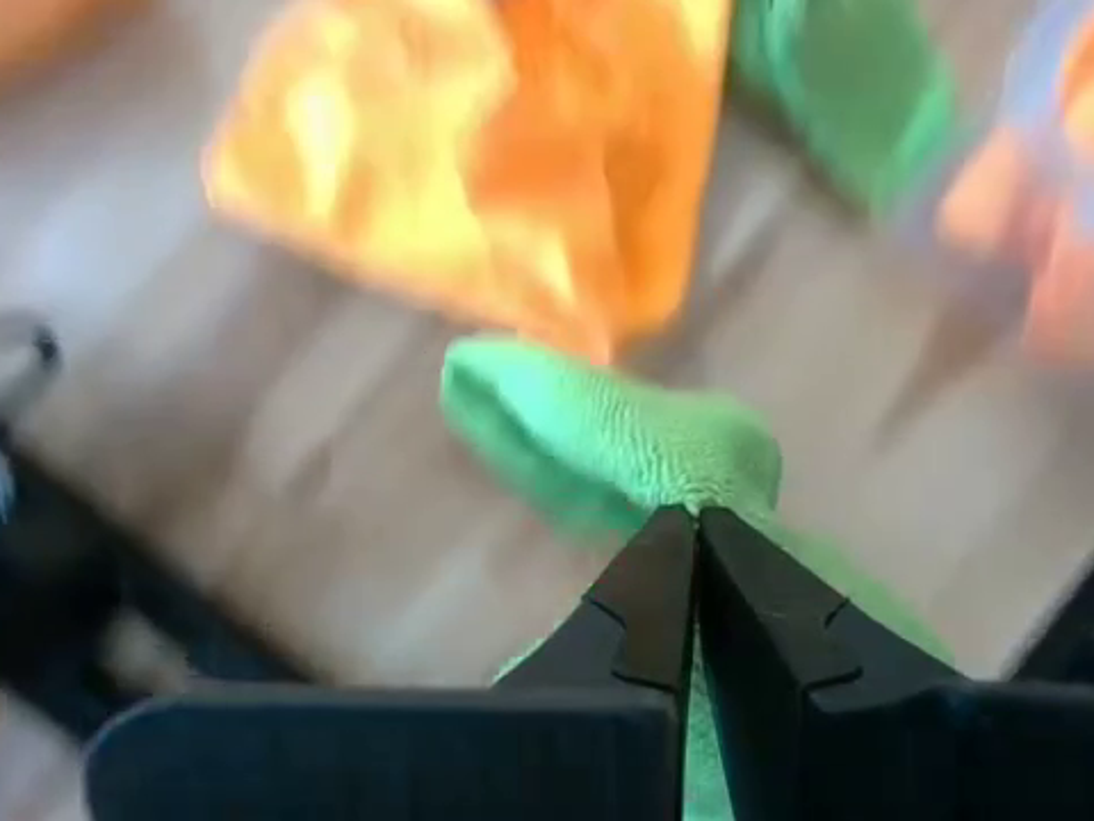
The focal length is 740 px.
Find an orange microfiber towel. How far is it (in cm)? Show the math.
Location: (461, 147)
Edge pixels: (236, 104), (703, 188)
Size in pixels = sqrt((703 - 236)^2 + (188 - 104)^2) = 474 px
True size: about 20.1 cm
Distance from the camera = focal length * true size / size in pixels = 740 * 20.1 / 474 = 31.4 cm
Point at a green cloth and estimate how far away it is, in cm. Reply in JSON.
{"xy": [837, 58], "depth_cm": 31.9}
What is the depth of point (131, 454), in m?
0.321
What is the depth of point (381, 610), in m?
0.333
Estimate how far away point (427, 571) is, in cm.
33.5
